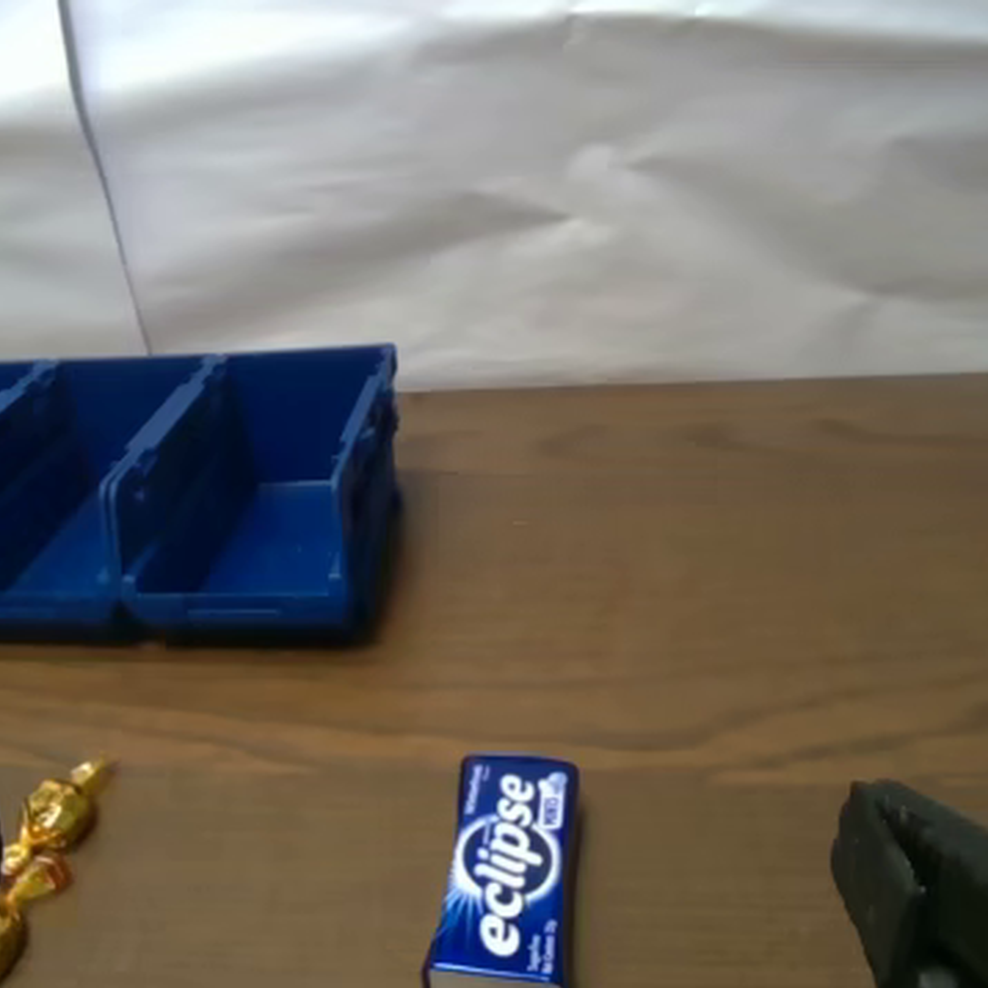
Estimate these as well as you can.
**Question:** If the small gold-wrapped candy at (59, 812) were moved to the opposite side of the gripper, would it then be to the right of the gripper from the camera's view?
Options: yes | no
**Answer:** yes

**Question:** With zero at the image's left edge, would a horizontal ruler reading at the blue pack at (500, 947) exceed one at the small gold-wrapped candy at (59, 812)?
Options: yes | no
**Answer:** yes

